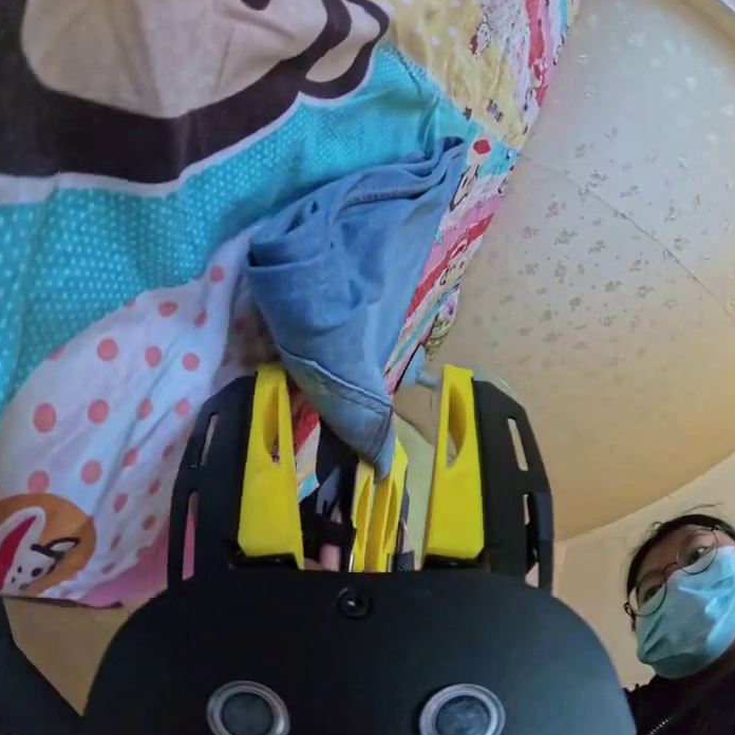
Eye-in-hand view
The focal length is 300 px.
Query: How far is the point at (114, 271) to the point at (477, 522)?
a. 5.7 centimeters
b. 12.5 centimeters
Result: b.
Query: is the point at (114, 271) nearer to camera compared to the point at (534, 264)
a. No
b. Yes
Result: b.
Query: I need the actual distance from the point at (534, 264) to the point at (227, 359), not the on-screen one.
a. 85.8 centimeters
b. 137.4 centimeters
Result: b.
